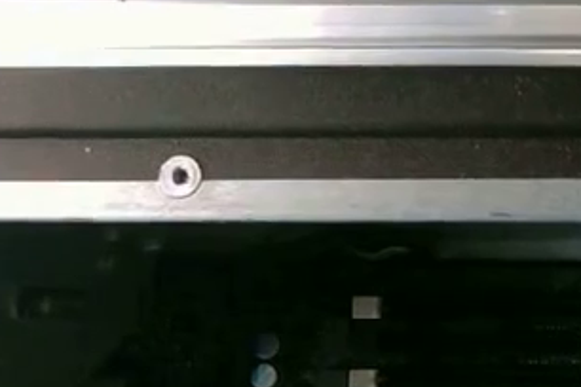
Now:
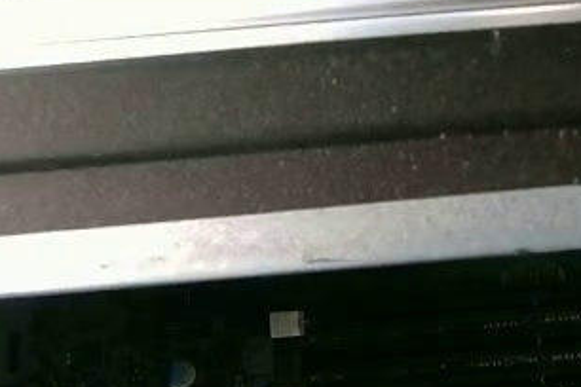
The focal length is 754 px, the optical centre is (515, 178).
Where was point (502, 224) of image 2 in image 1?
out of view
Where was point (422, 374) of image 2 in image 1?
[477, 365]
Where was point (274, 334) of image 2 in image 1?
[355, 315]
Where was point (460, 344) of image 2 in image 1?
[513, 341]
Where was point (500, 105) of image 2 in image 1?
out of view
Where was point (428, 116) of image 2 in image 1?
out of view
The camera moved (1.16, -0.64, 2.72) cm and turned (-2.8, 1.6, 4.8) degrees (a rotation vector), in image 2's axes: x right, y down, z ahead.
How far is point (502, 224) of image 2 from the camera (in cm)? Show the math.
Same point in image 1: out of view, so can't triangulate
Depth ≈ 6.0 cm
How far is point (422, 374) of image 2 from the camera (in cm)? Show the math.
Same point in image 1: (477, 365)
Lens distortion: small
With the camera's turn undone = (477, 365) rotated by (2.8, -1.6, -4.8) degrees = (471, 330)
Shift in x = 471 - 422 = 49 px
Pixels from centre = 471 - 515 = -44 px
Depth = (focal length * move right - pixels from centre * move ahead) / shift = (754 * 1.16 - (-44) * 2.72) / 49 = (874.64 - (-119.68)) / 49 = 994.32 / 49 = 20.3 cm
